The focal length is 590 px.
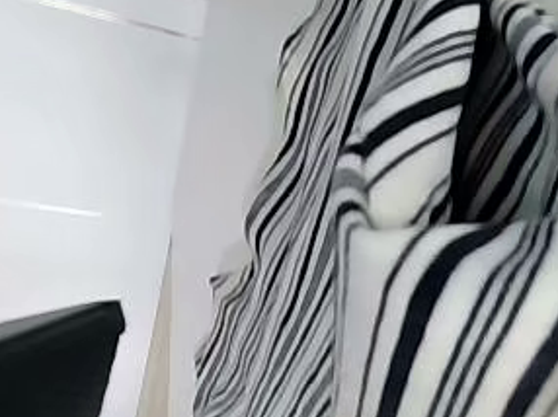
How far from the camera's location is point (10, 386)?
0.222 feet

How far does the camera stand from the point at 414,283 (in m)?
0.11

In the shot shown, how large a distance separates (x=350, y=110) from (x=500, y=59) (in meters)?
0.08

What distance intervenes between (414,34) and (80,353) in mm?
109

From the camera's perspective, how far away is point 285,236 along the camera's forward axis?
0.25 meters

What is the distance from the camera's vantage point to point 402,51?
0.489 ft

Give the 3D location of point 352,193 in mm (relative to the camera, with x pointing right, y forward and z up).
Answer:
(18, 141, 3)

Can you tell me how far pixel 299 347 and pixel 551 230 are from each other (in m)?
0.13

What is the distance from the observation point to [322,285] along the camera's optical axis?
0.20 metres

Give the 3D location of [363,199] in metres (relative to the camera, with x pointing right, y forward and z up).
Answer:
(0.020, 0.138, 0.002)

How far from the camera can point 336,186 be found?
14.2cm

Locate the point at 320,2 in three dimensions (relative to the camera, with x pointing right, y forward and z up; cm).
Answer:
(1.7, 24.8, 8.0)

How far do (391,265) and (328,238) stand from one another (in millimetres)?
94

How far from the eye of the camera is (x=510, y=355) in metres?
0.10

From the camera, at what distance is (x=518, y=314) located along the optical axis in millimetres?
94

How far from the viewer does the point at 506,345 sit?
96 millimetres

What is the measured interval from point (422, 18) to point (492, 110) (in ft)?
0.10

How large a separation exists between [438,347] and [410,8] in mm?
108
